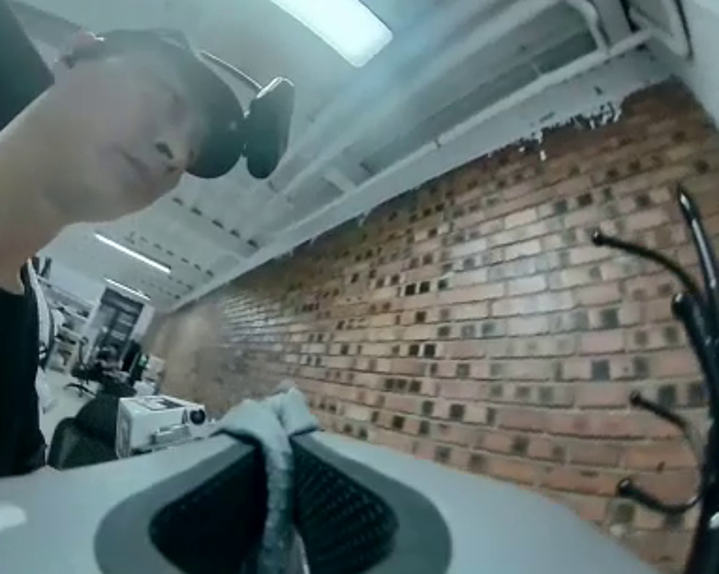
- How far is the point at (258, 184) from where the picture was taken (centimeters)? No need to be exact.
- approximately 178 centimeters
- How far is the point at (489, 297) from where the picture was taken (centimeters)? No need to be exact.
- approximately 90 centimeters
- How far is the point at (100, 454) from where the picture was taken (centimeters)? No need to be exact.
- approximately 67 centimeters
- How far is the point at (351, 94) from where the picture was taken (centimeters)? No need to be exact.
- approximately 120 centimeters
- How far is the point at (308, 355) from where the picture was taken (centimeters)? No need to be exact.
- approximately 138 centimeters
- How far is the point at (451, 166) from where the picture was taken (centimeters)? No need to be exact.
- approximately 128 centimeters
